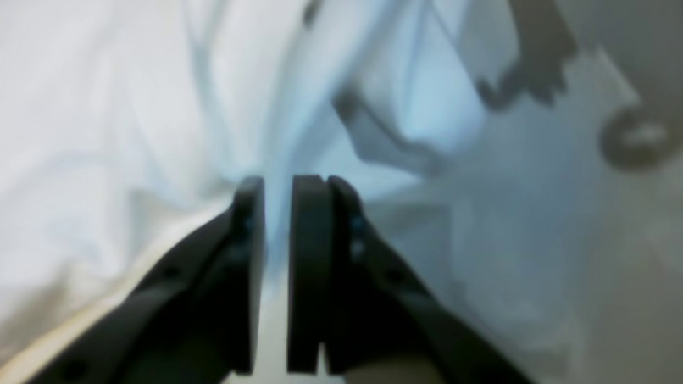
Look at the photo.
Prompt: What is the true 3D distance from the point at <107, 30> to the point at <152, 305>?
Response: 13 cm

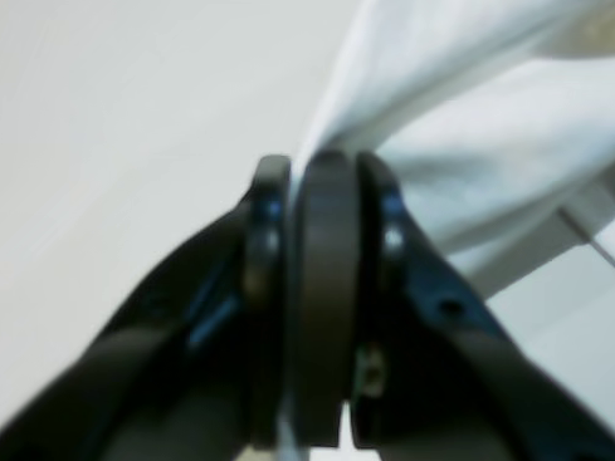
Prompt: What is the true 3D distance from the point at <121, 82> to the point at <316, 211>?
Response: 17 cm

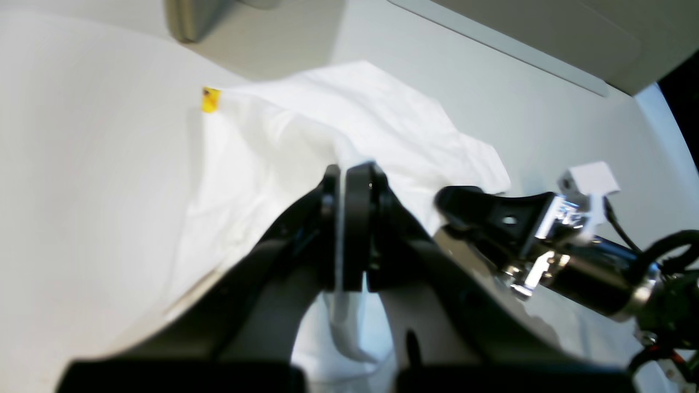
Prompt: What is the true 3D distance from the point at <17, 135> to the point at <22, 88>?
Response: 5 cm

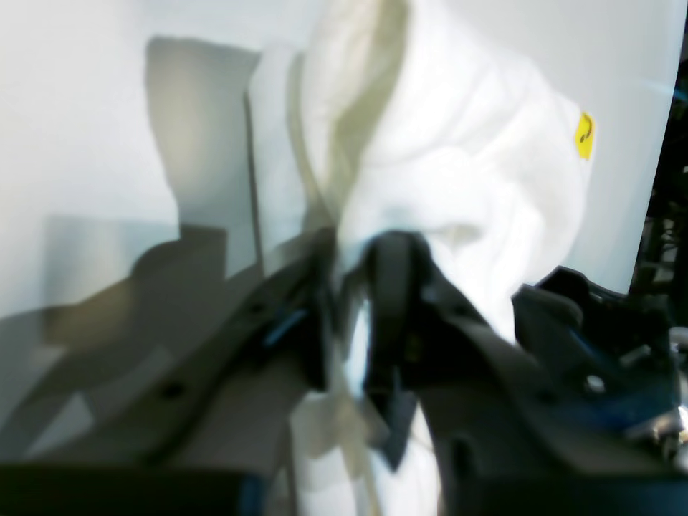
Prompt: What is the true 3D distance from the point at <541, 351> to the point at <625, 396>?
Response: 5 cm

